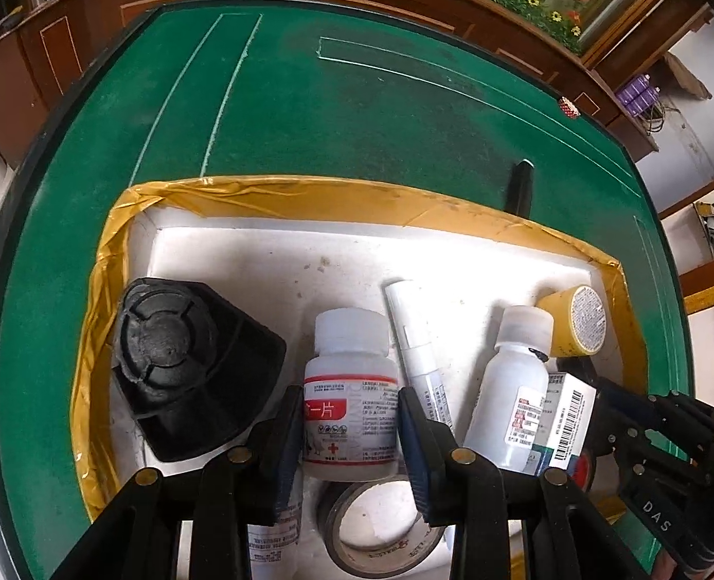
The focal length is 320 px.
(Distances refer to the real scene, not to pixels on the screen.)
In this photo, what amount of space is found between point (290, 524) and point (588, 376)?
0.572 ft

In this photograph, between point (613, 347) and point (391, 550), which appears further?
point (613, 347)

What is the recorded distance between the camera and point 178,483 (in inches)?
2.39

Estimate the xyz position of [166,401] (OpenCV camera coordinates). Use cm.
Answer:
(-6.5, 3.7, 8.9)

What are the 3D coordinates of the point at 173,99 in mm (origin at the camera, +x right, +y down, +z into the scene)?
(-129, -140, 168)

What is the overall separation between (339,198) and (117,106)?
7.95 inches

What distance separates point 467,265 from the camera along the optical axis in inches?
6.40

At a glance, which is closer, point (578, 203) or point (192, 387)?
point (192, 387)

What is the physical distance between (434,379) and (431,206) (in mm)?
76

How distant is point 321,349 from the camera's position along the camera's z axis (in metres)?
0.110

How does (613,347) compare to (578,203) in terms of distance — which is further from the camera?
(578,203)

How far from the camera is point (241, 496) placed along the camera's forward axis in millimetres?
59

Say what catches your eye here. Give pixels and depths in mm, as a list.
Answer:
- white tray (262, 251): 135 mm
- white tube (416, 349): 141 mm
- white pill bottle (351, 396): 98 mm

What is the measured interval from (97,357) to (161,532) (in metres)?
0.067

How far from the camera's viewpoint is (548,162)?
265mm

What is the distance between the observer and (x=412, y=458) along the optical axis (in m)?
0.083

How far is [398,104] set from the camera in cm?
22.1

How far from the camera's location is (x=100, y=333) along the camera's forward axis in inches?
3.27
